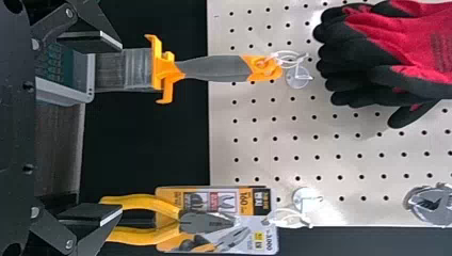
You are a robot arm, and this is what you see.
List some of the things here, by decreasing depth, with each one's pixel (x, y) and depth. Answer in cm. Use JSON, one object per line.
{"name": "white plastic hook", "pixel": [297, 76], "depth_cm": 34.3}
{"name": "white pegboard", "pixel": [275, 134], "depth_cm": 34.2}
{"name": "red and black glove", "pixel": [352, 35], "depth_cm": 22.3}

